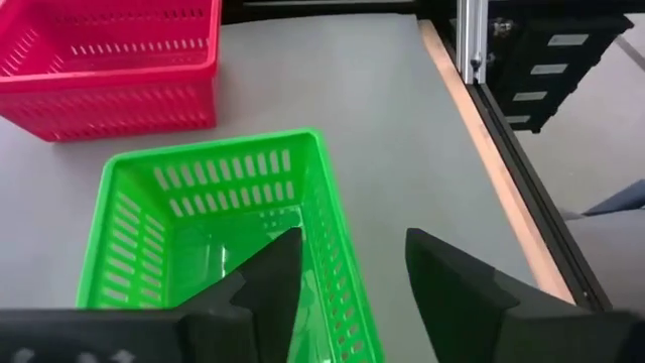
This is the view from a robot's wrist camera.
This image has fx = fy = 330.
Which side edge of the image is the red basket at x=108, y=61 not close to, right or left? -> right
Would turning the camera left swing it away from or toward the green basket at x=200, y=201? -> toward
